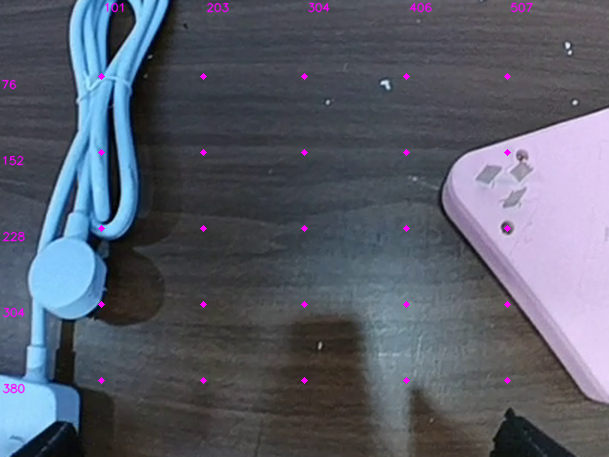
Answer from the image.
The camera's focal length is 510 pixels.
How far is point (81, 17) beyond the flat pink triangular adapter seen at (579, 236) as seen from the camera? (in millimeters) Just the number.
63
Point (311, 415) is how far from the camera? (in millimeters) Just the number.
222
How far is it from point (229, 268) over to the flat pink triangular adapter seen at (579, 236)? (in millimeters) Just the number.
162
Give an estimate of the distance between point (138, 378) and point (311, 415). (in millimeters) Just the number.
85
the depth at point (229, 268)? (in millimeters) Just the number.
241
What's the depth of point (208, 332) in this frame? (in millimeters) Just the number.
235
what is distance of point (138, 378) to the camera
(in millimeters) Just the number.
232
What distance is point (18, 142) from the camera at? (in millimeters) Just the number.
272
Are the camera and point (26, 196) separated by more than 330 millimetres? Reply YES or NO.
NO
